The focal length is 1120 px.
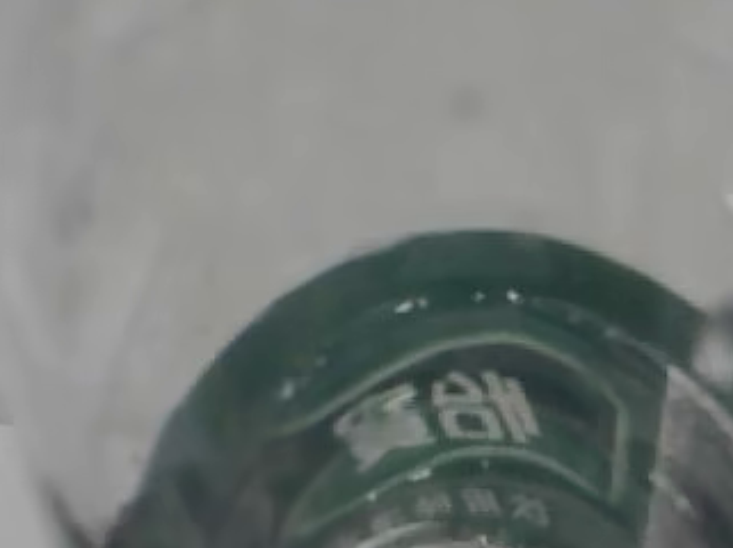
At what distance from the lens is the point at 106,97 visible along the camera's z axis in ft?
1.350

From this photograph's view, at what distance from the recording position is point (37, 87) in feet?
1.370

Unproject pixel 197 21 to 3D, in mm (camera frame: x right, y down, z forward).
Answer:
(-58, -88, 395)

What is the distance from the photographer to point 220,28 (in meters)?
0.395

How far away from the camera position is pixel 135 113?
1.346ft

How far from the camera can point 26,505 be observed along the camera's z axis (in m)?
0.458

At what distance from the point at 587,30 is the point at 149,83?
15.5 centimetres

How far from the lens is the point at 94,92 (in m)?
0.412

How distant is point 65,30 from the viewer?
0.406 m

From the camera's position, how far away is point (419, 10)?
380mm

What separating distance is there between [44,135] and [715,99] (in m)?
0.244

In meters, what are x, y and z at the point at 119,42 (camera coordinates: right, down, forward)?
(-0.086, -0.081, 0.403)

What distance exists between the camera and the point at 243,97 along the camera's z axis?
401mm

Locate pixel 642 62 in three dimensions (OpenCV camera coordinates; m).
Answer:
(0.097, -0.074, 0.385)
